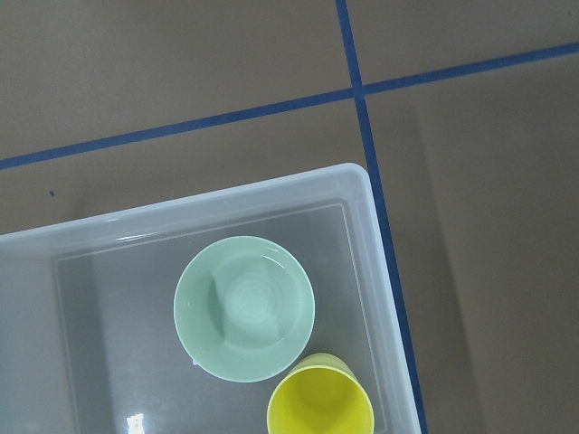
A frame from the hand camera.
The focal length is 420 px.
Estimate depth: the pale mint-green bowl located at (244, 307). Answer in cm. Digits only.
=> 38.8
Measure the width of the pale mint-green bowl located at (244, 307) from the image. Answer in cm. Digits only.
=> 11.8
